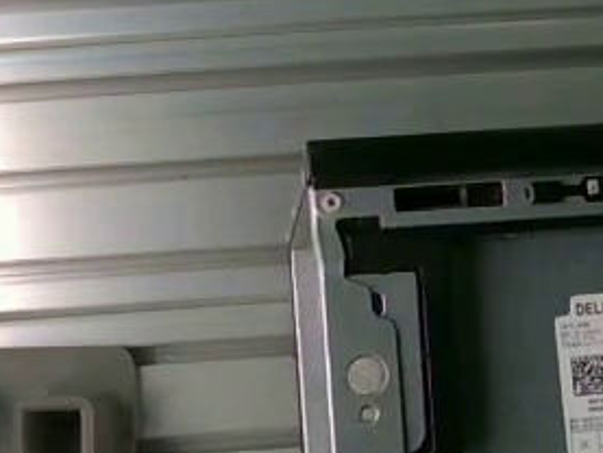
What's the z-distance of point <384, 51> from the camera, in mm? 390
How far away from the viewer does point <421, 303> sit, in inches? 8.1
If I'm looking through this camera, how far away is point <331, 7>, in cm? 39.1
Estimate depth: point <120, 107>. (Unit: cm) 38.2
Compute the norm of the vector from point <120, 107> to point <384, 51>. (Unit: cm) 11.9
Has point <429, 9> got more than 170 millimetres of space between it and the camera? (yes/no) Yes.
